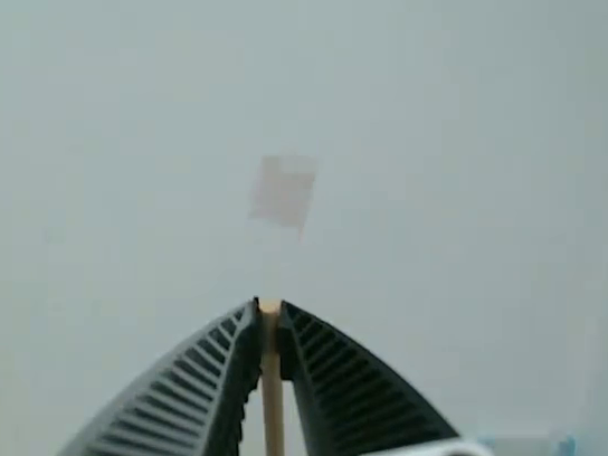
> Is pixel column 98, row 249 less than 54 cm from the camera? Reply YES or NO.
YES.
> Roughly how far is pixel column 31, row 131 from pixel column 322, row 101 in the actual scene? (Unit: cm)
23.6 cm.
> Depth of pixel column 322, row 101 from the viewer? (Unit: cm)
45.4 cm.
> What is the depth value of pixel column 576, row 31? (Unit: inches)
19.7 in.
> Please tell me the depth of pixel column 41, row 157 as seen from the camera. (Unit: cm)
39.3 cm.
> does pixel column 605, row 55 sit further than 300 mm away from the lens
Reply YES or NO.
YES.
